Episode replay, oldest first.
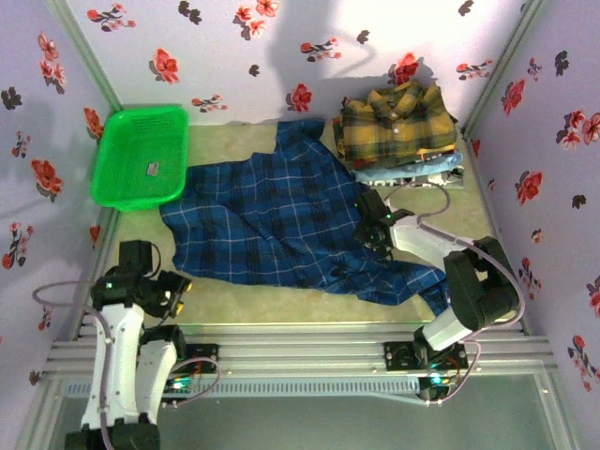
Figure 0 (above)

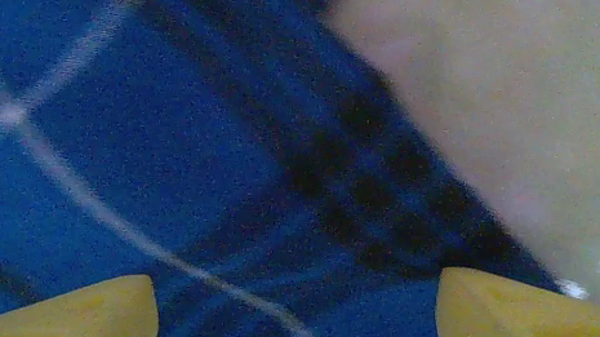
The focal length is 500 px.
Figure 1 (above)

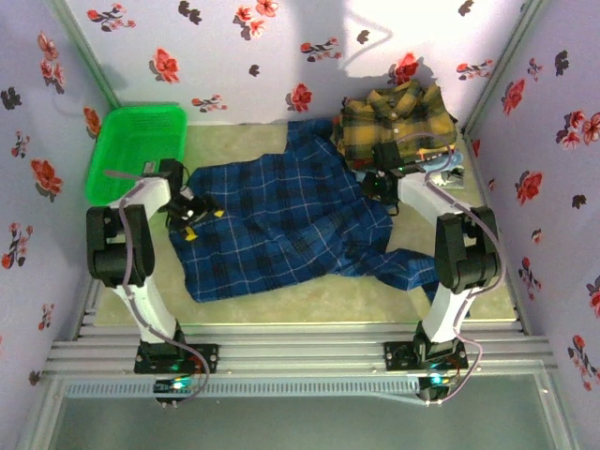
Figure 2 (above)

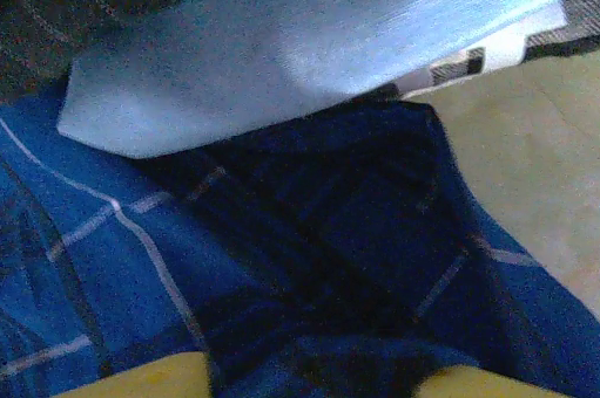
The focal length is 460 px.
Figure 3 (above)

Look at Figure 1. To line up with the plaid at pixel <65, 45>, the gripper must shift left.
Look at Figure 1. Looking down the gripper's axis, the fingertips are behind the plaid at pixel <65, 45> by 2.9 centimeters.
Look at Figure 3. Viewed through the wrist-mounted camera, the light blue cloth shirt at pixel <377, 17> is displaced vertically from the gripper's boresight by 6.6 centimeters up.
